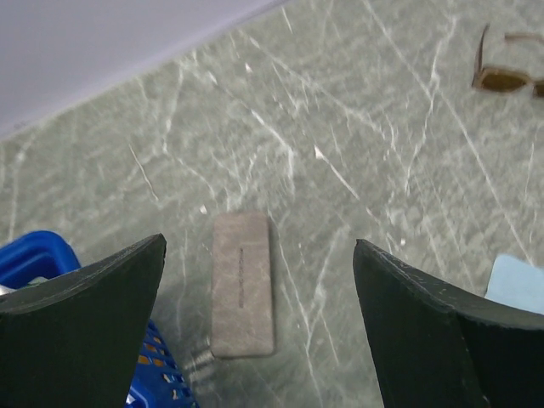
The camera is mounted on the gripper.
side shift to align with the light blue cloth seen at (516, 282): Right by 11.5 in.
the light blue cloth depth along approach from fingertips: 3.9 in.
